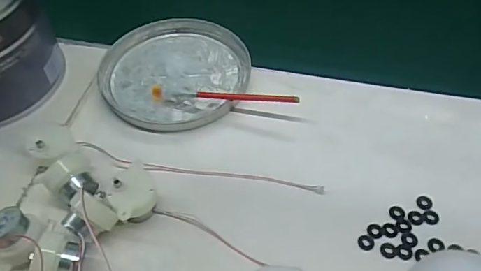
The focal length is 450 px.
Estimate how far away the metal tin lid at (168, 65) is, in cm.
40.2
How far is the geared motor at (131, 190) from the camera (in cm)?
30.3
